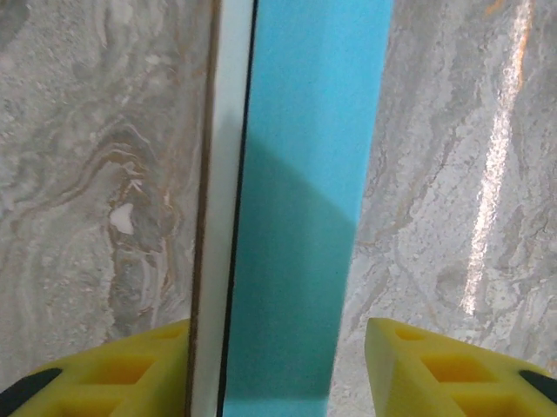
To touch the box seen at (305, 174), the robot must shift its gripper 0.1 inches to the right, 1.8 inches up and 0.0 inches forward.
